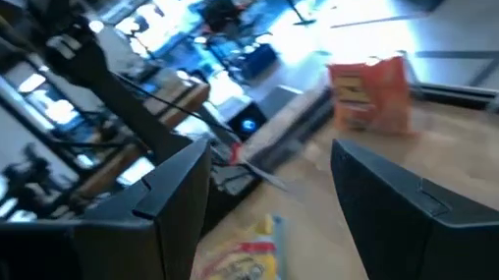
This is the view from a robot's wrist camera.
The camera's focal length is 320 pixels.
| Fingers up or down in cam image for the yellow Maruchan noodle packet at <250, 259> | down |
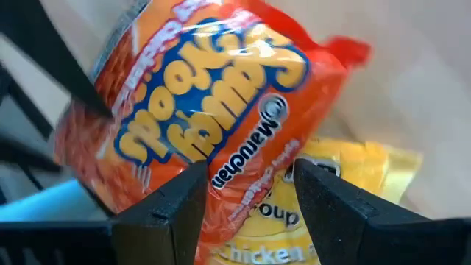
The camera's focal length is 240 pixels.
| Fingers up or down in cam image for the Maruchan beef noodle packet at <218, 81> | up |
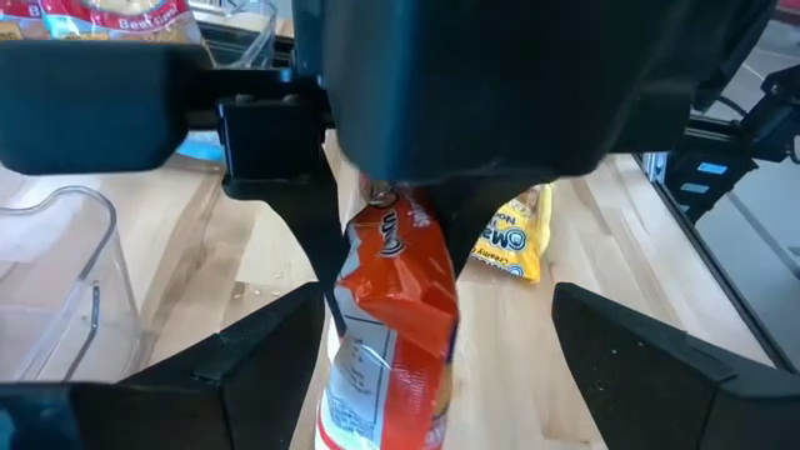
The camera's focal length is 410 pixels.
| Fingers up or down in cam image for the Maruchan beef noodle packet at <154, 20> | up |
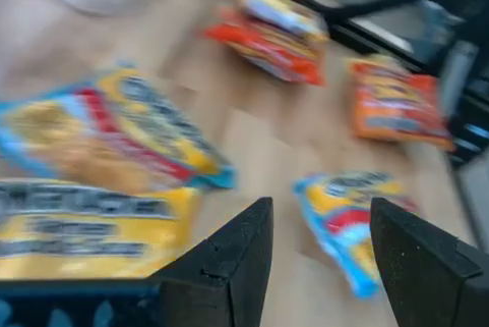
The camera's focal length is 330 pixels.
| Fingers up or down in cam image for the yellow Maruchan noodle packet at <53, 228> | down |
